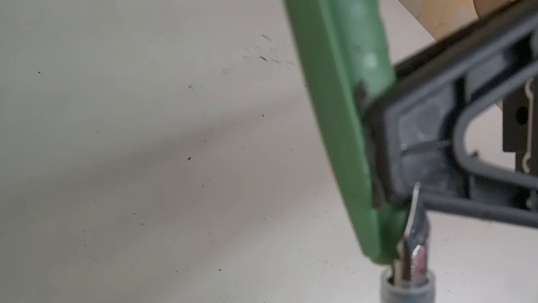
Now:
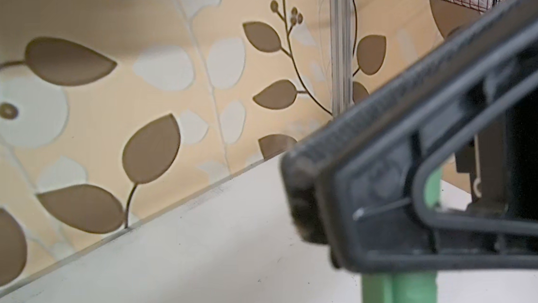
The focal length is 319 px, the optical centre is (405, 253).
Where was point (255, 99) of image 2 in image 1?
out of view
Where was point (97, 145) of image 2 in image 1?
out of view
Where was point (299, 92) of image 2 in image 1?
out of view
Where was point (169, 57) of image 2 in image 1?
out of view
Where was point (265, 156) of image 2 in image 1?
out of view
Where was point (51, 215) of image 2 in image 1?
out of view
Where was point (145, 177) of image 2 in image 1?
out of view
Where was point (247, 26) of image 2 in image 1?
out of view
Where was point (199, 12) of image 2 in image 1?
out of view
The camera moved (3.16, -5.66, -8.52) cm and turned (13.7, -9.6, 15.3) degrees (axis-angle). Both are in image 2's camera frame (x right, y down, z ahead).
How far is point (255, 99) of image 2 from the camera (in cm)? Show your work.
Match in image 1: out of view, so can't triangulate
Depth by eye ≈ 62.8 cm
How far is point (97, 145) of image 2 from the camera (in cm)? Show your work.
Match in image 1: out of view, so can't triangulate
Depth by eye ≈ 45.2 cm
